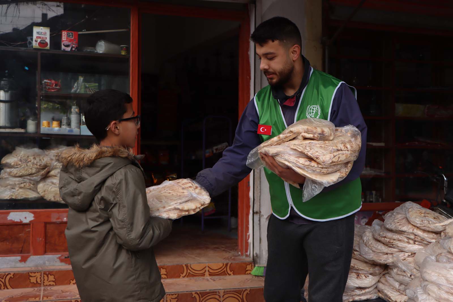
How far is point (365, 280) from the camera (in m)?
3.193
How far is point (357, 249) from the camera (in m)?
3.365
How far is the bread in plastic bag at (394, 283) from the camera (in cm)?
312.1
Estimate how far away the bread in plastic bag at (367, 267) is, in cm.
324.4
